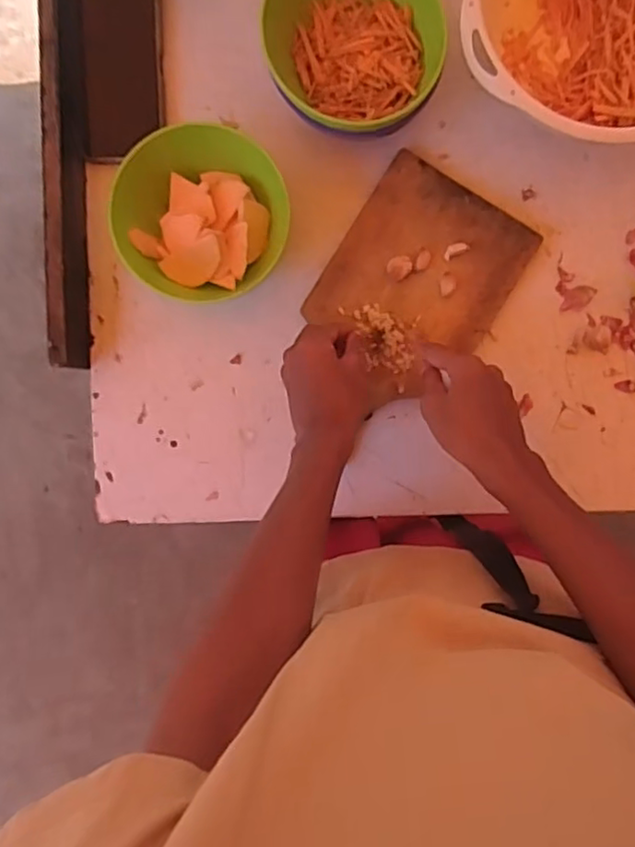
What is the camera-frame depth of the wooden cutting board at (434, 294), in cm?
61.3
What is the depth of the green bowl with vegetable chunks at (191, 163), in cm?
58.0
